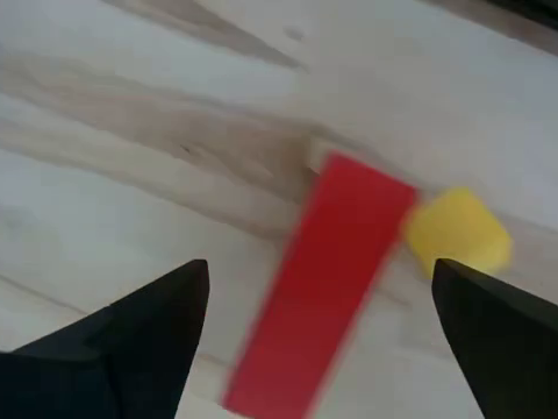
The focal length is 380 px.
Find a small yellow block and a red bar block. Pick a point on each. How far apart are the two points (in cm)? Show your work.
Small yellow block: at (457, 233), depth ≈ 14.8 cm
Red bar block: at (317, 290), depth ≈ 11.5 cm
Difference in the image plane ≈ 6.0 cm
Depth difference = 14.8 − 11.5 = 3.3 cm
Total distance = √(difference in the image plane² + depth difference²) = √(6.0² + 3.3²) = 6.8 cm
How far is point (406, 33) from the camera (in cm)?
14.4
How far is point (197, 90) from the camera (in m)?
0.150
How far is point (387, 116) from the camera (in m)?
0.150
